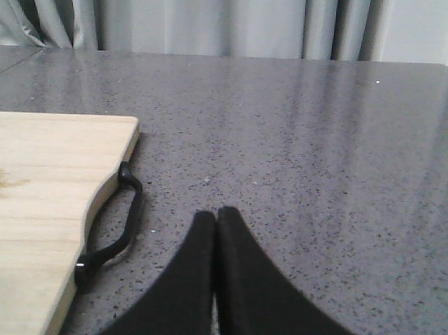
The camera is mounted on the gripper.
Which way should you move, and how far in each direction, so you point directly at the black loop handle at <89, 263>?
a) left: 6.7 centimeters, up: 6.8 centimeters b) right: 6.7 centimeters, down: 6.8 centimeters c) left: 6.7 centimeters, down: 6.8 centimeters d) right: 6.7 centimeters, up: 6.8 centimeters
c

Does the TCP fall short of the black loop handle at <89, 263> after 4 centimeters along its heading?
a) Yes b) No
a

